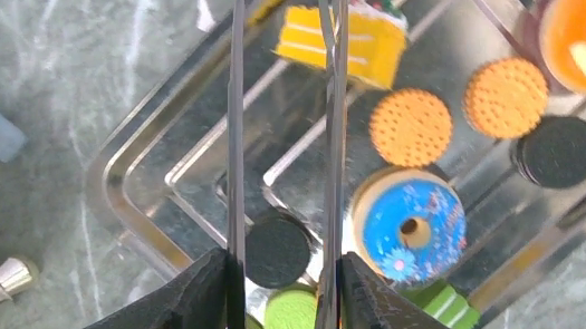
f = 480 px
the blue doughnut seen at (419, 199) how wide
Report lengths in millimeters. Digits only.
61
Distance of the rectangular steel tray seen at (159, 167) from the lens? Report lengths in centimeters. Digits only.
31
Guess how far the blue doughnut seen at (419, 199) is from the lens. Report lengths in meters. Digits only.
0.28
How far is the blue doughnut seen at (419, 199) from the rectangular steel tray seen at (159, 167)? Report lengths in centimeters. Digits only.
16
